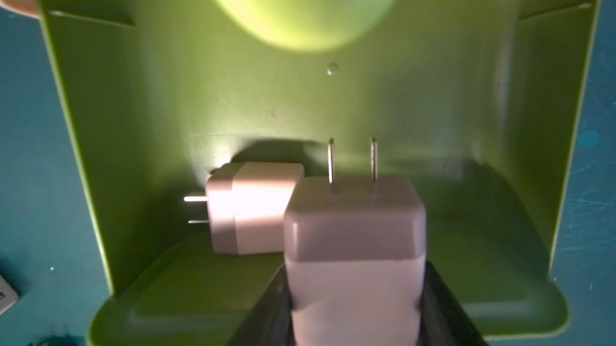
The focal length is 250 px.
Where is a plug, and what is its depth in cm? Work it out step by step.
Location: (354, 221)
Edge pixels: (284, 246), (425, 243)
Size in pixels = sqrt((425 - 284)^2 + (246 - 243)^2) = 141 px
True size: about 4.2 cm
Distance = focal length * true size / size in pixels = 250 * 4.2 / 141 = 7.4 cm
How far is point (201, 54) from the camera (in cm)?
13.3
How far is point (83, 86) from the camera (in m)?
0.097
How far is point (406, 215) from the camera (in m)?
0.074
